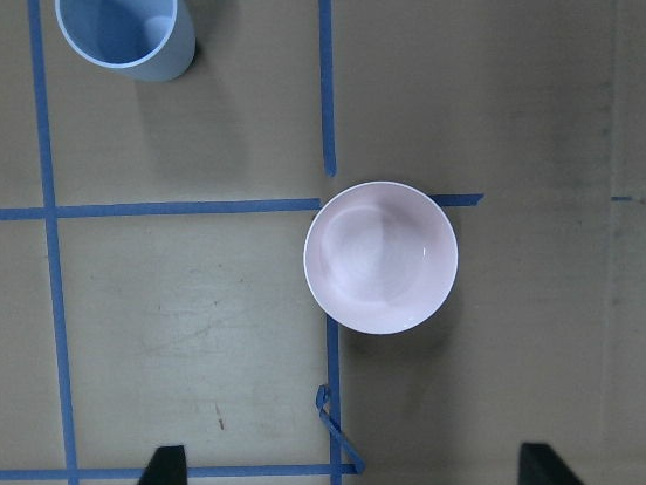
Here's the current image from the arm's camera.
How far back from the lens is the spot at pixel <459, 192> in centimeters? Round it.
46 cm.
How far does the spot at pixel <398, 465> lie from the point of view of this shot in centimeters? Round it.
49 cm.
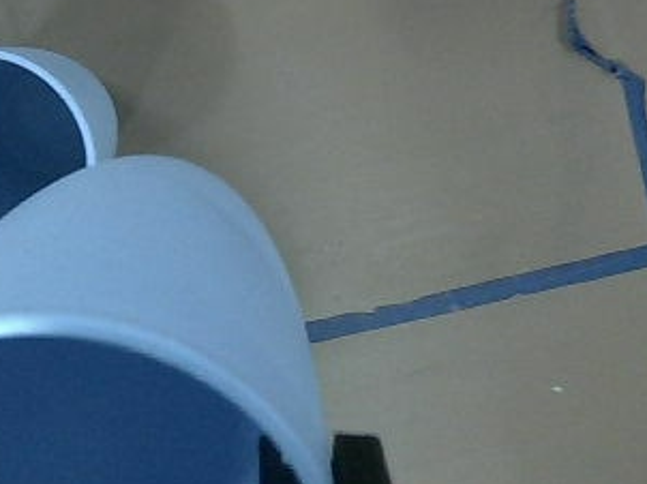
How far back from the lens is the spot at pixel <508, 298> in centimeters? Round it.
45 cm.
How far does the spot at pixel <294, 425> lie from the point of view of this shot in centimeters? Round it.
14 cm.
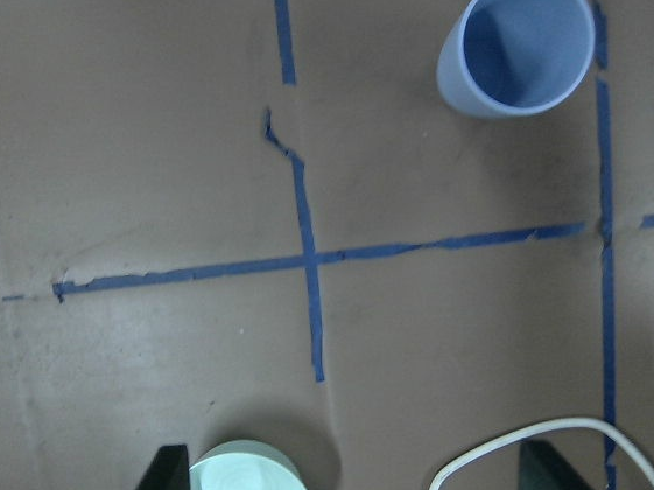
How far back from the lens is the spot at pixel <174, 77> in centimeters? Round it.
41 cm.
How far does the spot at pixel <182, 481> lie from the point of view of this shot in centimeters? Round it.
13 cm.
